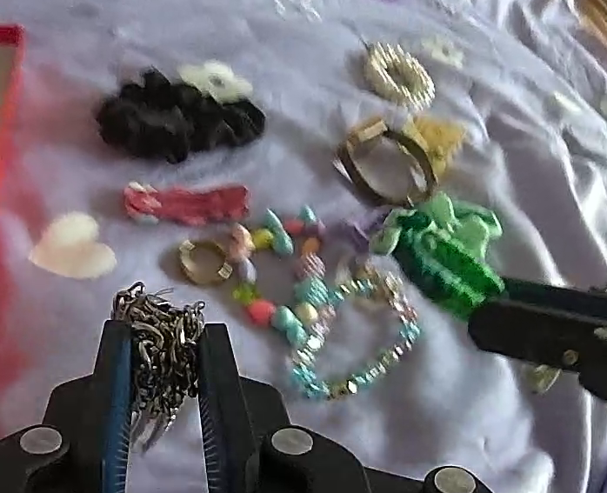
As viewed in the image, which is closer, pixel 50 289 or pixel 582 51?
pixel 50 289

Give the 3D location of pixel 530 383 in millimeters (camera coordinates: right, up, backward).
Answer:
(118, -69, -250)

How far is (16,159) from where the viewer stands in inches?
9.43

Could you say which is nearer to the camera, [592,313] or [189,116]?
[592,313]

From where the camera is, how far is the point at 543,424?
237 millimetres

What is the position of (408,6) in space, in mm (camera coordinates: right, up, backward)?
(116, 234, -497)

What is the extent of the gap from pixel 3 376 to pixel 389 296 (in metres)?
0.176

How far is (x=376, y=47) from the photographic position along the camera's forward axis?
409 mm

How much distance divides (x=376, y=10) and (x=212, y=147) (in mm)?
266

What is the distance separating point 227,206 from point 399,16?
1.043 feet

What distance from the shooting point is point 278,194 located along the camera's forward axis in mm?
283

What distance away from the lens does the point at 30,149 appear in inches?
9.68

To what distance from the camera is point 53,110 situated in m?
0.266

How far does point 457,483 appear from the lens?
0.250 feet

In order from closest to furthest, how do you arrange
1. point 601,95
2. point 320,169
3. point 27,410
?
1. point 27,410
2. point 320,169
3. point 601,95

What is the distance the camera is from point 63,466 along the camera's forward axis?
0.234 ft

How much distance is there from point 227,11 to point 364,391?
0.284 m
